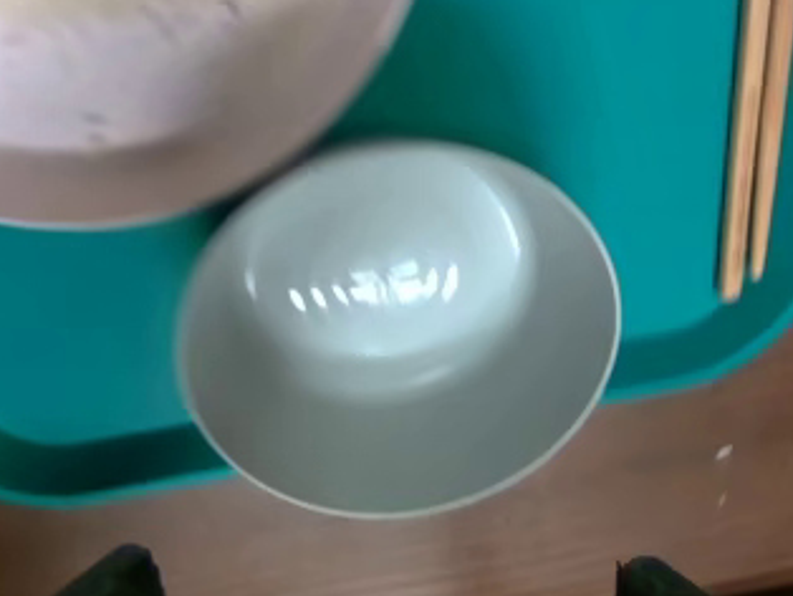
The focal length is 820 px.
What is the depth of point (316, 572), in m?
0.333
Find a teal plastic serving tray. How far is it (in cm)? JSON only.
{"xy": [559, 59], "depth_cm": 23.6}
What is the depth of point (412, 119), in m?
0.240
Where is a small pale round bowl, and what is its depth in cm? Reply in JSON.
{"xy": [397, 337], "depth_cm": 27.4}
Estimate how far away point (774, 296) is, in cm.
27.6
